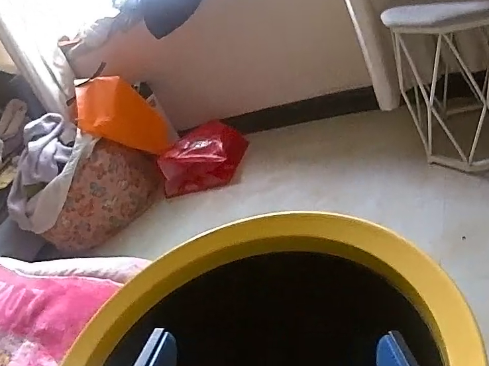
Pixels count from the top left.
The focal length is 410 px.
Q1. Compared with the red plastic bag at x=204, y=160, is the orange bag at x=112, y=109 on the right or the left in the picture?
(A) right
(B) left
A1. B

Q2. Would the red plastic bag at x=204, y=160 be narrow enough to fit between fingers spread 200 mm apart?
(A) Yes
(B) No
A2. B

